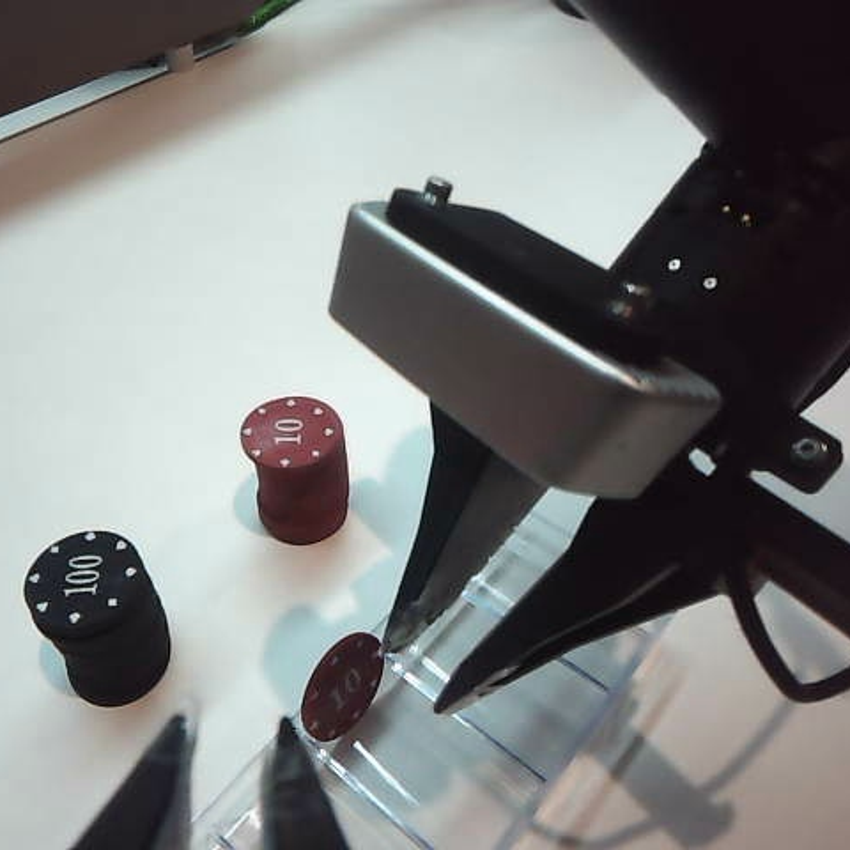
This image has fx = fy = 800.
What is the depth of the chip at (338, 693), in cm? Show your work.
Real size ≈ 3.8 cm
Endpoints: (316, 738), (369, 634)
Apparent size = √((369 - 316)² + (738 - 634)²) = 117 px
Distance = focal length × real size / apparent size = 800 × 3.8 / 117 = 26.0 cm
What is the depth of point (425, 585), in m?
0.220
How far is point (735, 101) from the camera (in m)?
0.150
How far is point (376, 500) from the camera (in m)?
0.353
